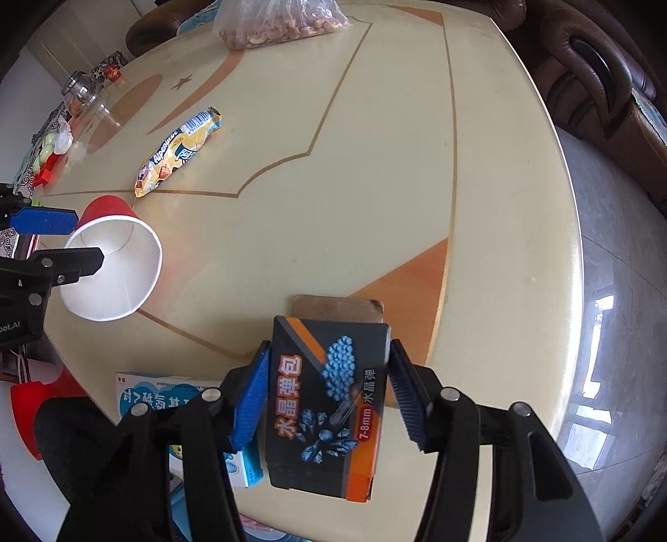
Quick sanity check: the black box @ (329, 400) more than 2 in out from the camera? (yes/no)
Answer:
yes
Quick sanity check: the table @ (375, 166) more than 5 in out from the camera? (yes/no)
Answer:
yes
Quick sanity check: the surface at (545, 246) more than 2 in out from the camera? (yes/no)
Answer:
yes
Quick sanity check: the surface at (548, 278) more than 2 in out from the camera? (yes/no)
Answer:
yes
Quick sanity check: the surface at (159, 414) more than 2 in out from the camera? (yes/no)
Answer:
yes
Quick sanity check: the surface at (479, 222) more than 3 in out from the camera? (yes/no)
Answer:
yes
